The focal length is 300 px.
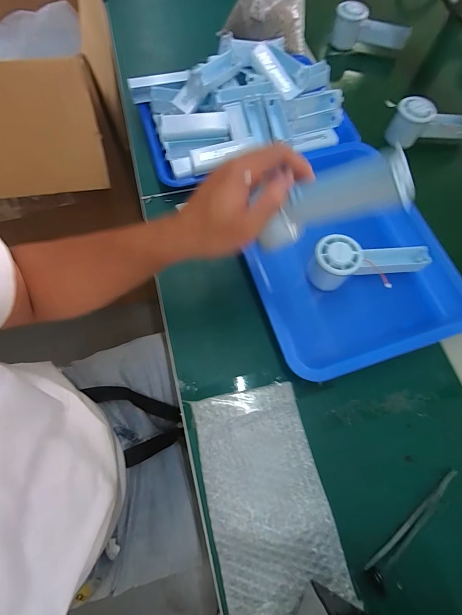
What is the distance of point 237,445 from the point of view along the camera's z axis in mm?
349

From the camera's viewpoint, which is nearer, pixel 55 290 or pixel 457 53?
pixel 55 290

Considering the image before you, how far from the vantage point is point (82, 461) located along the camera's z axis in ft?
1.13

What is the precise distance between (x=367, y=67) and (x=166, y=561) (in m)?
1.03

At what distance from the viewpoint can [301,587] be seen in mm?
305

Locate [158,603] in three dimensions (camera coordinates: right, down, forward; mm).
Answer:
(-221, 898, 914)

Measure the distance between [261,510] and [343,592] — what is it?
11.0cm

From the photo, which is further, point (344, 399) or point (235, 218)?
point (344, 399)

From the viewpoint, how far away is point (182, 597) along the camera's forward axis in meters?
0.91

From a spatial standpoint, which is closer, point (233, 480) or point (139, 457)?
point (233, 480)

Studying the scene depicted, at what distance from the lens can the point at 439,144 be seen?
568mm

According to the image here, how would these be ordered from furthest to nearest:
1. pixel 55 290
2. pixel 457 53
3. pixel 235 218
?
pixel 457 53 → pixel 55 290 → pixel 235 218

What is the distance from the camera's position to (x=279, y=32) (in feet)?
1.84

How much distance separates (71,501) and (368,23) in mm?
952

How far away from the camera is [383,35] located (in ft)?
2.06

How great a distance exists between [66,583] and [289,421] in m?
0.27

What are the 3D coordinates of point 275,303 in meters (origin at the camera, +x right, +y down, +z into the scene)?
(0.062, -0.006, 0.423)

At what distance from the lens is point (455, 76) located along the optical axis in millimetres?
1171

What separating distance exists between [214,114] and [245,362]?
388mm

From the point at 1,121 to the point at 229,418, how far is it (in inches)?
22.40

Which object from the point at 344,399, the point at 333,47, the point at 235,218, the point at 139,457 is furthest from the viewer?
the point at 333,47

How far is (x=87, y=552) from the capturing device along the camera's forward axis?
0.31m

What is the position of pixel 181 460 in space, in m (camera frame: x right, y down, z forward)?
(-0.084, 0.262, 0.515)
